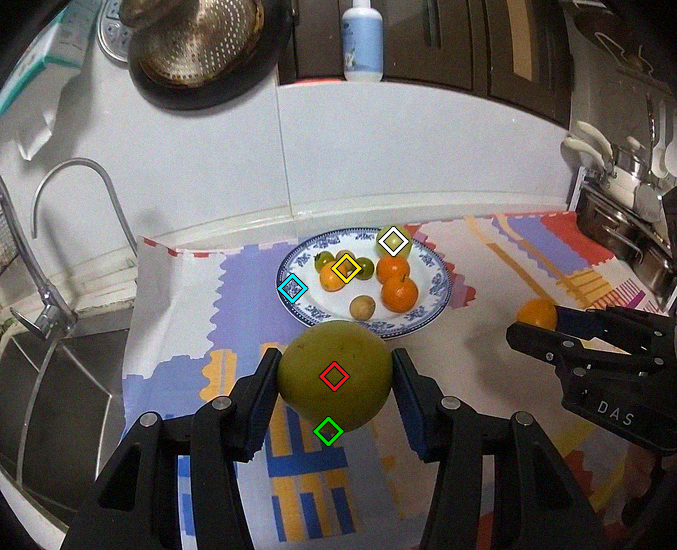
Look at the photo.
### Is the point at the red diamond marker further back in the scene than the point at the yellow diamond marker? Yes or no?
no

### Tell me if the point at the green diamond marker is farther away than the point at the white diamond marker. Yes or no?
no

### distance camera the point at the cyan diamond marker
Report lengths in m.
approx. 0.307 metres

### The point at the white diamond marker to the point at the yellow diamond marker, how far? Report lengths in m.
approx. 0.074 metres

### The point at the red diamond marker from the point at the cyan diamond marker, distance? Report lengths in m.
approx. 0.228 metres

